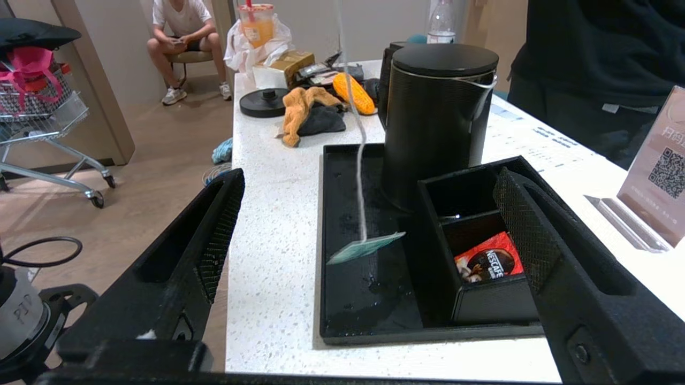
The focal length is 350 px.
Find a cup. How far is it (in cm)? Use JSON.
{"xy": [263, 23], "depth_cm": 84.8}
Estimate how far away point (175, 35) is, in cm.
308.3
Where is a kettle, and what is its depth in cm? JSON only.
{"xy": [441, 83], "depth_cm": 35.7}
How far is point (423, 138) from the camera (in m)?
0.400
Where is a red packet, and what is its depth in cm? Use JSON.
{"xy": [491, 262], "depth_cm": 32.5}
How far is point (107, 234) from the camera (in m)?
1.758
